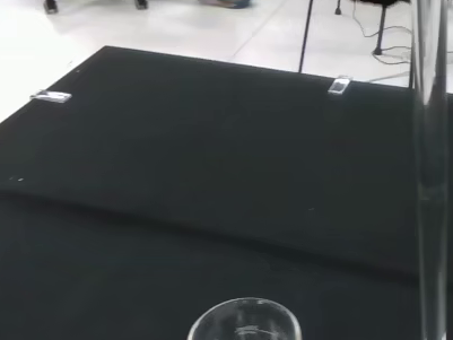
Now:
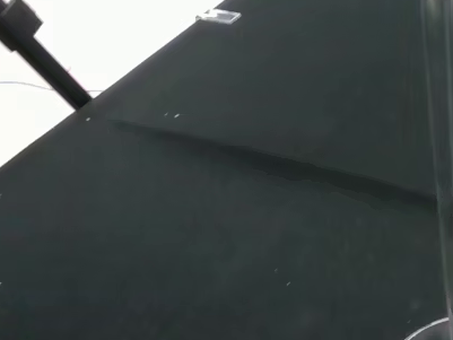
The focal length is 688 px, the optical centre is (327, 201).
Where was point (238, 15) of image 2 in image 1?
[69, 95]
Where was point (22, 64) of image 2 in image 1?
out of view
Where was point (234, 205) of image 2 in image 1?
[76, 249]
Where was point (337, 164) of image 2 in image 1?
[159, 215]
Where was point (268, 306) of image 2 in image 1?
[108, 320]
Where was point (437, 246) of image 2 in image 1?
[234, 270]
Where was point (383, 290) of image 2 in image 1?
[195, 302]
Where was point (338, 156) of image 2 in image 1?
[159, 209]
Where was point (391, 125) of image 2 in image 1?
[201, 185]
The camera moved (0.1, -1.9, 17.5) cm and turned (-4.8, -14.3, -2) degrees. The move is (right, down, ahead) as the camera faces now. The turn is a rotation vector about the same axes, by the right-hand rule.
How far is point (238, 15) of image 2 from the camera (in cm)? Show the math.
Same point in image 1: (69, 95)
Lens distortion: small
Corrected for the turn = (69, 95) rotated by (4.8, 14.3, 2) degrees = (254, 37)
Shift in y = 37 - 15 = 22 px
Pixels from centre = 37 - 201 = -164 px
Depth = (focal length · move down - pixels from centre · move ahead) / shift = (688 · (-1.9) - (-164) · 17.5) / 22 = (-1307.2 - (-2870)) / 22 = 1562.8 / 22 = 71.0 cm
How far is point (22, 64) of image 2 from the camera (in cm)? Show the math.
Same point in image 1: out of view, so can't triangulate
Depth ≈ 222.6 cm
